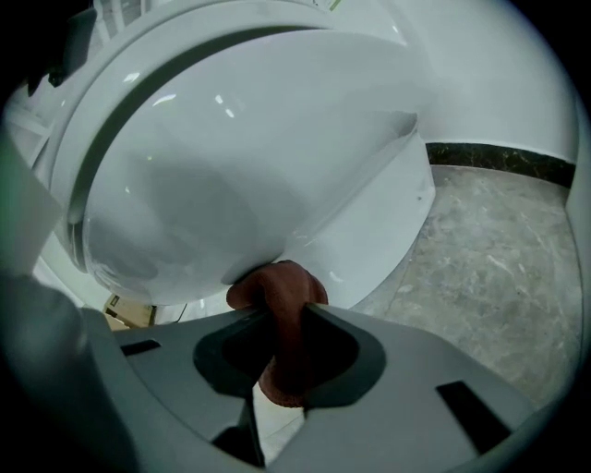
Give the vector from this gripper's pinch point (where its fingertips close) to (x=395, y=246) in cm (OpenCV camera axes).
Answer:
(25.8, -2.1, 19.2)

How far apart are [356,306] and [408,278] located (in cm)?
13.7

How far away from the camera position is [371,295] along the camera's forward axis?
0.286m

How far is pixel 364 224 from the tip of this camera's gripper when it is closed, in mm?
269

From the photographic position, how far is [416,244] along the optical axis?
29.1cm

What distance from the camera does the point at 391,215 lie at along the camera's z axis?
0.296m

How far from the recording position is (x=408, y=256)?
28.8 centimetres

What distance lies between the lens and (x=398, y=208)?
29.7 cm

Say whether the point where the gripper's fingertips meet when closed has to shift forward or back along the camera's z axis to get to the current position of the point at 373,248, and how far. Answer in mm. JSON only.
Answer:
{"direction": "forward", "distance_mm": 197}

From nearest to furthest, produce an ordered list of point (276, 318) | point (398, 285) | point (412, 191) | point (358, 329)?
point (358, 329)
point (276, 318)
point (398, 285)
point (412, 191)

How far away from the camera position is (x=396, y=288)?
0.860ft

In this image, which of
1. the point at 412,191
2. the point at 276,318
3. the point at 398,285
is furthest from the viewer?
the point at 412,191

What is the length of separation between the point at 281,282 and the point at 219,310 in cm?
65.3

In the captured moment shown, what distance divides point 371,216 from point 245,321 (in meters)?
0.324

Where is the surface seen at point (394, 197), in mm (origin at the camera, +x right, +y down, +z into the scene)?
(250, -89, 295)

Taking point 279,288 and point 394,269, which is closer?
point 279,288

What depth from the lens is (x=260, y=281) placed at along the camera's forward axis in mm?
106

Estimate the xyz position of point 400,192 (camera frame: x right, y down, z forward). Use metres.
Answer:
(0.270, -0.103, 0.295)

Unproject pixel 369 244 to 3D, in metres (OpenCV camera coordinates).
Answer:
(0.179, 0.026, 0.303)

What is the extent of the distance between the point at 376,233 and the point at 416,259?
12.6 cm

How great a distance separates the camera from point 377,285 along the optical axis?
0.290 meters

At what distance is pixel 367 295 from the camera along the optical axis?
291 millimetres

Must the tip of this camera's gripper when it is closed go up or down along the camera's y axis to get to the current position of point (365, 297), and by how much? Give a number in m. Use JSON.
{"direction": "down", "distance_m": 0.100}

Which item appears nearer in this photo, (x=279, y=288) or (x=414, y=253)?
(x=279, y=288)

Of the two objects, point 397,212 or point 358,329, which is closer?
point 358,329

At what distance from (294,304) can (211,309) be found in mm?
738

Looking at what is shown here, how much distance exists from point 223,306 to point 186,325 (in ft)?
2.127
